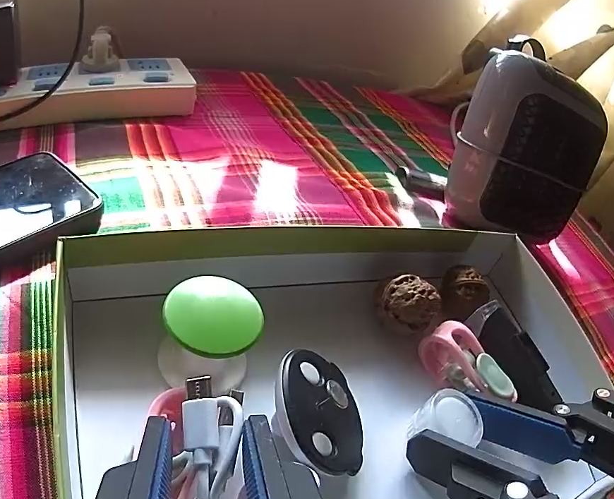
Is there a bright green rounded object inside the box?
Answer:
Yes, there is.
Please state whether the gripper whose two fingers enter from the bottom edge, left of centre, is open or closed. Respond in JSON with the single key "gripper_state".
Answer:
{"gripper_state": "open"}
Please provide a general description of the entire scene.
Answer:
An open box with a white interior rests on a colourful plaid cloth and holds assorted small items, including a green rounded object, two brown walnut-like objects, a pink item and a white cable. A power strip, a dark phone-like device and a grey and black speaker-like object lie around the box. Gripper fingers extend into view from the lower and right edges, and bright sunlight falls across the cloth.
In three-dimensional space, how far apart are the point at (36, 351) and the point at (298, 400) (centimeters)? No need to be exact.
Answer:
10 cm
